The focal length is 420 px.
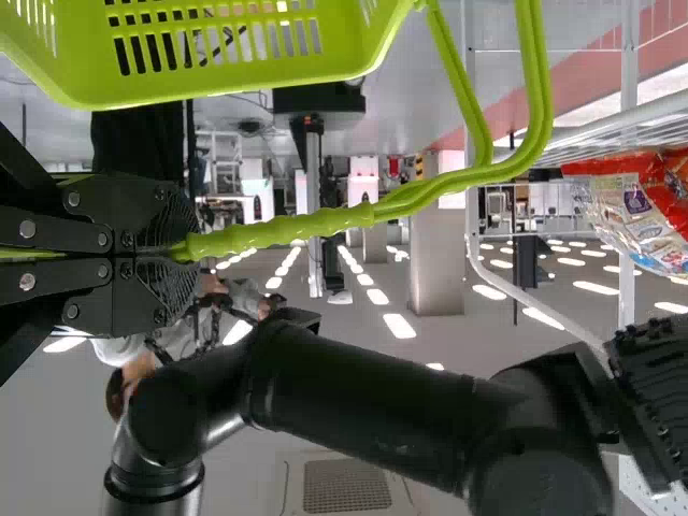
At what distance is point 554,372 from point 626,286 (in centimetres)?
47.5

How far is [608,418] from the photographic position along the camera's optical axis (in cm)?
23.7

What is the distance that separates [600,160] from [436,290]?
5.76 m

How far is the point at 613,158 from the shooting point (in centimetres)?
50.1

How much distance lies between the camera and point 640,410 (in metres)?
0.23

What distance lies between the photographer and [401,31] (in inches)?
85.97

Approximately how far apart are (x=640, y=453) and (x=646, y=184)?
346 millimetres

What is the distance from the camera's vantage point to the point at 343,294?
2.78 m

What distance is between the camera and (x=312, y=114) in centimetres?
253.3

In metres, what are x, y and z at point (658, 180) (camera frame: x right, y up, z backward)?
(0.349, 0.082, -0.463)

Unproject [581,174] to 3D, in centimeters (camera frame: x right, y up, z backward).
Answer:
(31.5, 10.5, -55.5)

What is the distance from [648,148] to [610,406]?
345 mm

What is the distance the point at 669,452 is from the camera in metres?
0.22

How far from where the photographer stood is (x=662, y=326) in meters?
0.23

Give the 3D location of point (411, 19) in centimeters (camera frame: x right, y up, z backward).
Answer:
(33.5, 115.6, -206.9)

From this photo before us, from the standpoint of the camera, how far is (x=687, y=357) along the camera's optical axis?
217 millimetres

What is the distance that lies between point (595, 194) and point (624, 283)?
0.699 feet
